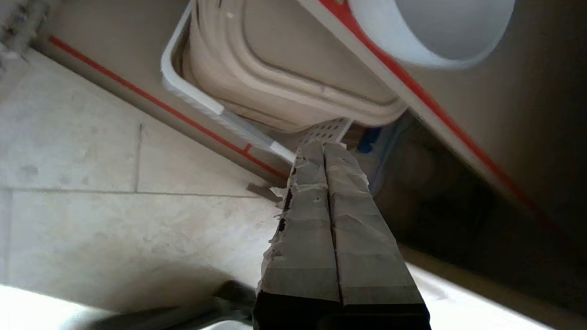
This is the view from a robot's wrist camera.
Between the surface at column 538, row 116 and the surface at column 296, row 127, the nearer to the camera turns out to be the surface at column 538, row 116.
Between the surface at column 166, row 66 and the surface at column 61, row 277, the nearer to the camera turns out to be the surface at column 166, row 66.
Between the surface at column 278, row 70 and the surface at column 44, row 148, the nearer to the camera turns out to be the surface at column 278, row 70.
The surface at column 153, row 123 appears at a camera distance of 20.4in.
